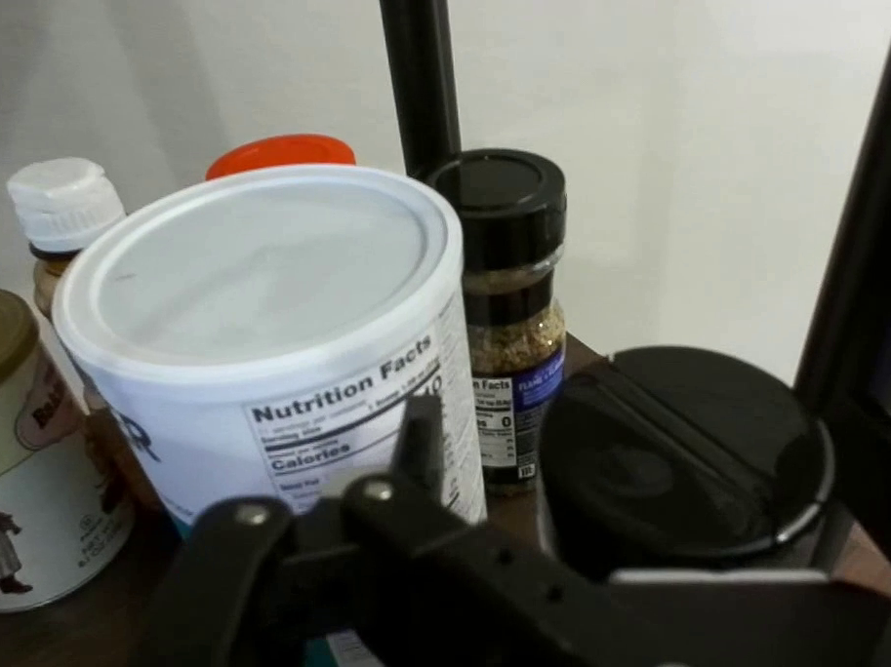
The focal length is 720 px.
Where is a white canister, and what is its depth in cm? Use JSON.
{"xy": [261, 303], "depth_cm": 17.4}
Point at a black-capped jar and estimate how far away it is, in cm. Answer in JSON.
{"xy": [504, 186], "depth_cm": 23.3}
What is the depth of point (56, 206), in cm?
21.9
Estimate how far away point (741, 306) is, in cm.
92.3
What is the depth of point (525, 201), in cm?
22.6
